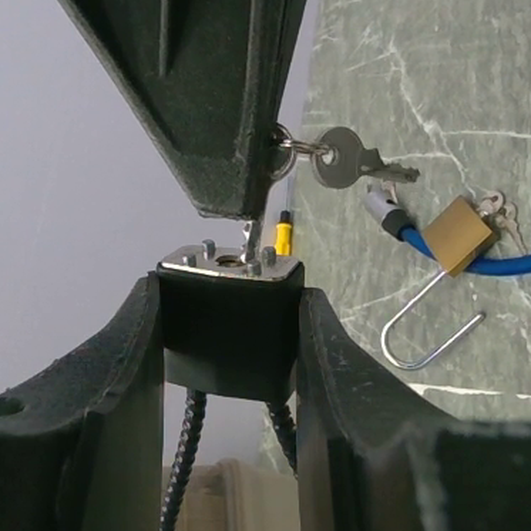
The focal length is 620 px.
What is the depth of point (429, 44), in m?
0.596
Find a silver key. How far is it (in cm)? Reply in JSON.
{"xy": [352, 161], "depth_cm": 14.6}
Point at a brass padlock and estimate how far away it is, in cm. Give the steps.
Pixel: (457, 235)
Edges: (434, 256), (480, 216)
Apparent size = sqrt((480 - 434)^2 + (256 - 216)^2) = 61 px
True size: about 4.6 cm
Distance from the camera = focal length * true size / apparent size = 620 * 4.6 / 61 = 46.8 cm
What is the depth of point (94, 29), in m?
0.140
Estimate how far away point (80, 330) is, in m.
0.670
